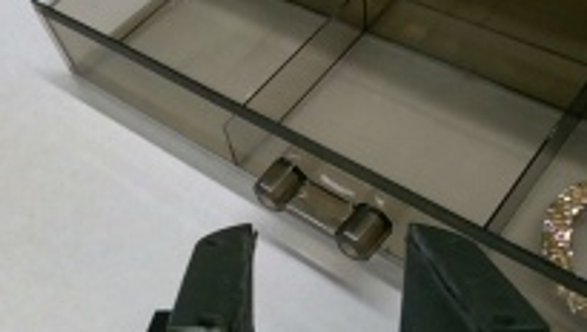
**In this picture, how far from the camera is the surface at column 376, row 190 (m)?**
0.136

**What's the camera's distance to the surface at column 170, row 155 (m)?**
0.187

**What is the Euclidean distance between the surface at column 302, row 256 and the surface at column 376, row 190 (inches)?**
1.3

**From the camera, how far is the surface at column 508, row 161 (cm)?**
17.3

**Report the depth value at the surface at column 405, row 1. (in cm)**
19.3

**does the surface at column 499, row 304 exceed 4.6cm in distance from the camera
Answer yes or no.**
Yes

